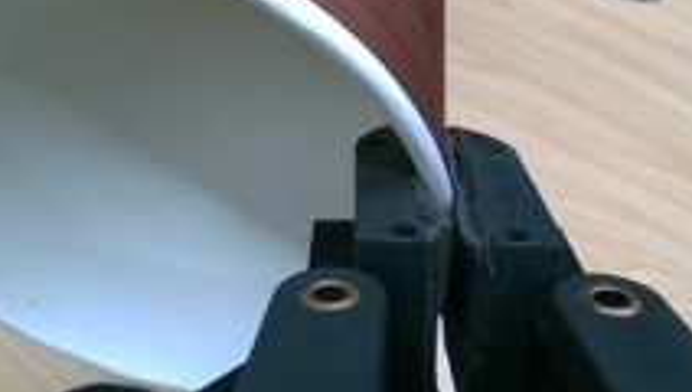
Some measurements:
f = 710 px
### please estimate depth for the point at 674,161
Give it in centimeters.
32.6

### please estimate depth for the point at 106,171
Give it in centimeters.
16.0

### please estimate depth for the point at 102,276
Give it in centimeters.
16.1

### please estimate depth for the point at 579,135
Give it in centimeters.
32.8

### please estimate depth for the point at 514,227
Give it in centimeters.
8.2

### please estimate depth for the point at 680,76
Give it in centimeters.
37.2

